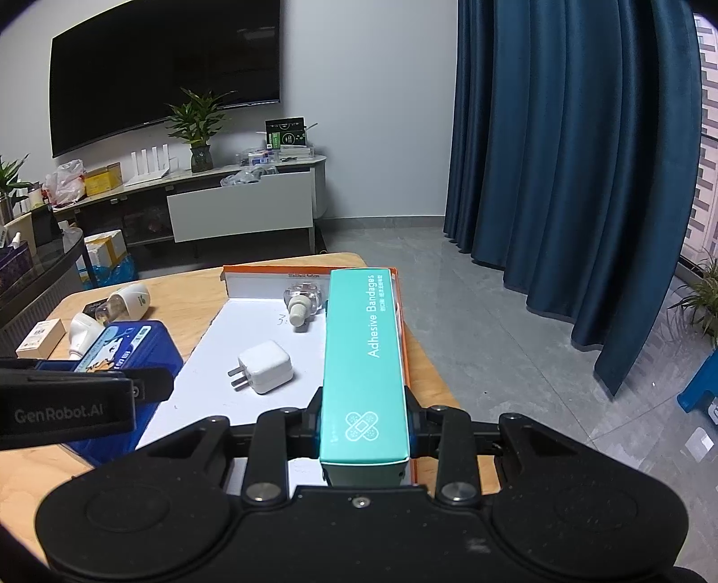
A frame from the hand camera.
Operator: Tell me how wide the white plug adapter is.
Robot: 1.7 in
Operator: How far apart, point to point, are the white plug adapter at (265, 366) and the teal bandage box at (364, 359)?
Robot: 7.5 in
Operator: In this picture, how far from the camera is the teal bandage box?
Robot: 4.7 in
